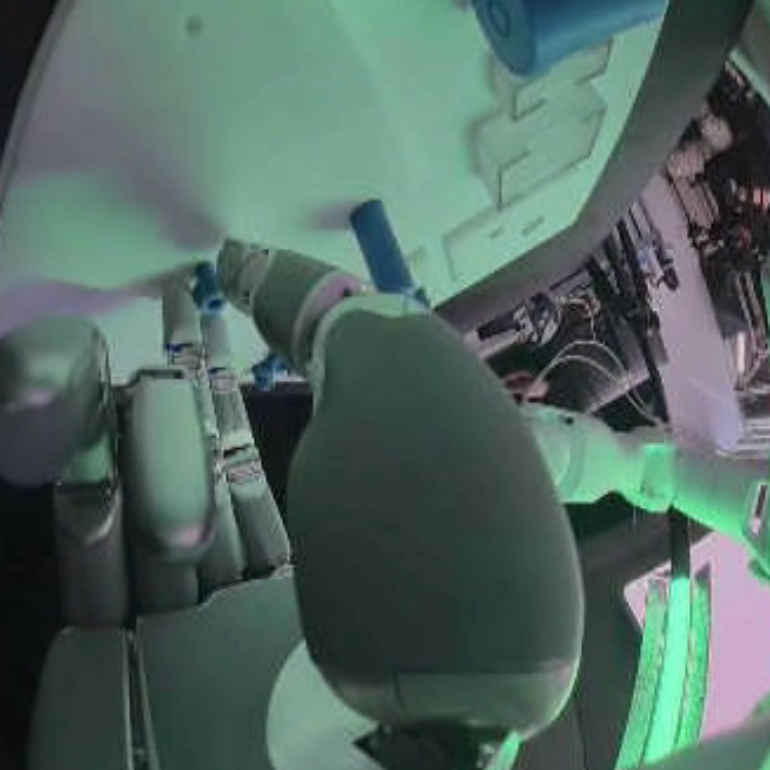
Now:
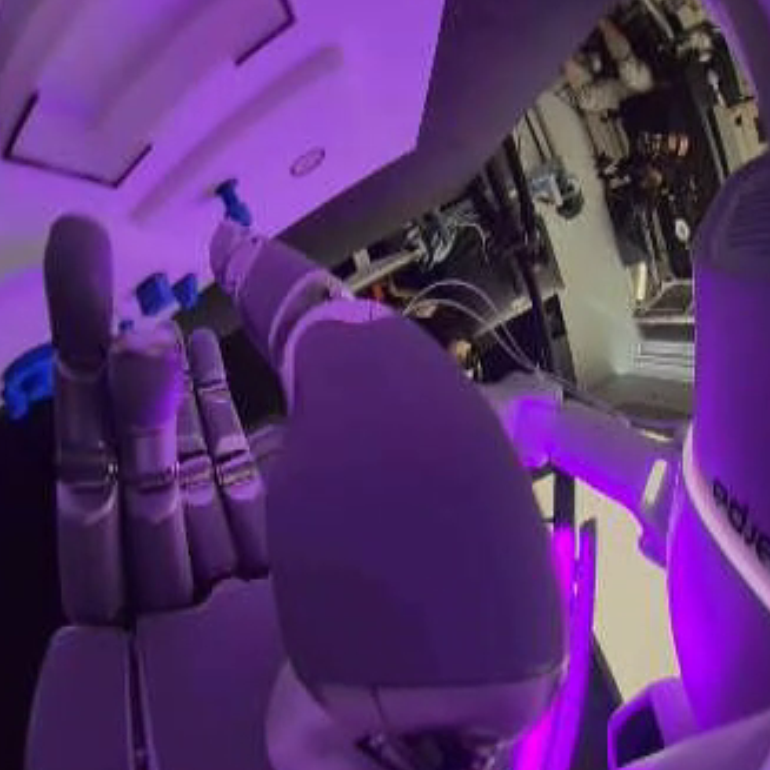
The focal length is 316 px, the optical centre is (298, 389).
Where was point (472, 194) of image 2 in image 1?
[587, 268]
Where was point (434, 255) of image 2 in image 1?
[543, 334]
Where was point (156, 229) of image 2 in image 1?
[448, 252]
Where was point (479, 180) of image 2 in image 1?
[596, 254]
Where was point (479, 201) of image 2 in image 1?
[596, 273]
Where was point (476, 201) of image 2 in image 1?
[593, 274]
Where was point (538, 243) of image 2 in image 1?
[649, 310]
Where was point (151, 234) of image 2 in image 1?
[444, 255]
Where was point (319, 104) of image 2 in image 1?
[552, 190]
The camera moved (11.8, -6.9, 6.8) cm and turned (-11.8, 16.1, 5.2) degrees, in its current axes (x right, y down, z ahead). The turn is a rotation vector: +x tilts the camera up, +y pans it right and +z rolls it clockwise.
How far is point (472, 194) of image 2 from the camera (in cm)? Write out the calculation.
Same point in image 1: (587, 268)
Lens distortion: too large to triangulate
Depth by eye ≈ 57.1 cm
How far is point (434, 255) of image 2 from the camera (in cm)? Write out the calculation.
Same point in image 1: (543, 334)
Lens distortion: too large to triangulate
Depth by eye ≈ 133.9 cm
